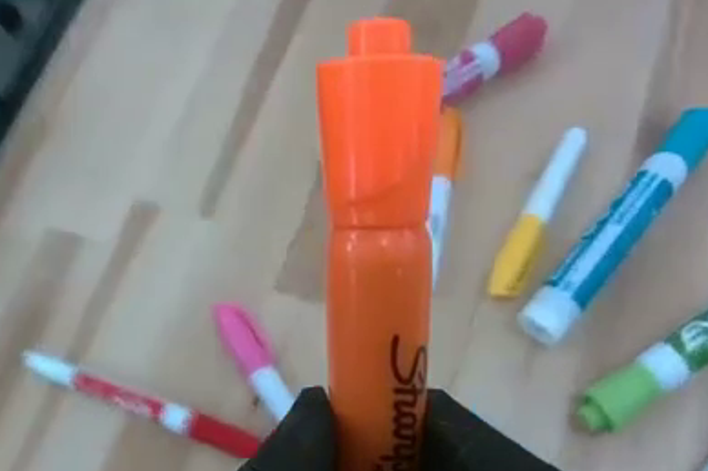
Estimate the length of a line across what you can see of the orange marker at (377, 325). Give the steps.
True size ≈ 1.5 cm
Opposite edges: (327, 325), (429, 325)
Apparent size = 429 − 327 = 102 px
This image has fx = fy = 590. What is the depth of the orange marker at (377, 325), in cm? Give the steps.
Depth = focal length × true size ÷ apparent size = 590 × 1.5 ÷ 102 = 8.7 cm
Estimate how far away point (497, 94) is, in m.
0.276
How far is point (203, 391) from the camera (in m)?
0.255
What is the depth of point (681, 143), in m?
0.236
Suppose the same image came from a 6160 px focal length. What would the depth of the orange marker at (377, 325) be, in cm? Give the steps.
Depth = focal length × true size ÷ apparent size = 6160 × 1.5 ÷ 102 = 90.6 cm
